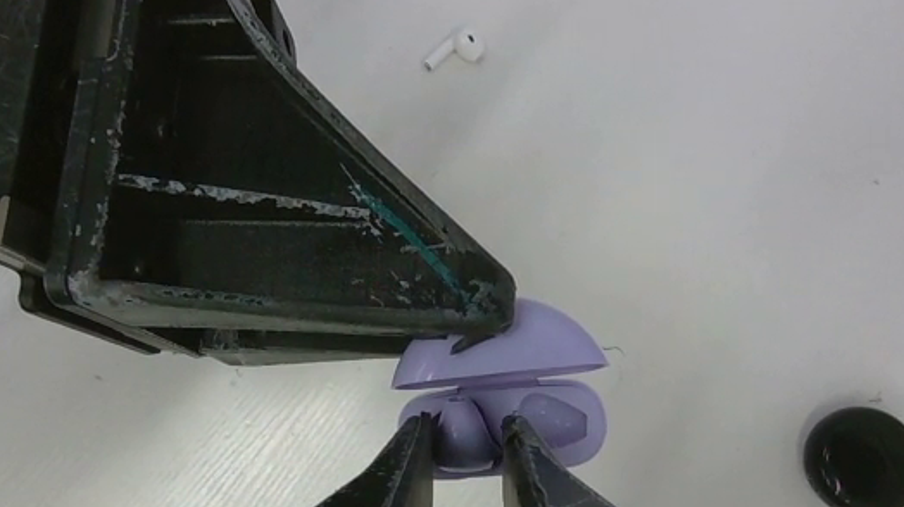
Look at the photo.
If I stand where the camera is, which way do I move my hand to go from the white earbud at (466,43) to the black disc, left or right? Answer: right
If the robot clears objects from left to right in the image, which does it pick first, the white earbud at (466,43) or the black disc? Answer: the white earbud
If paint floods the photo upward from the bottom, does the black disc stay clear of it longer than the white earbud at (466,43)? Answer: no
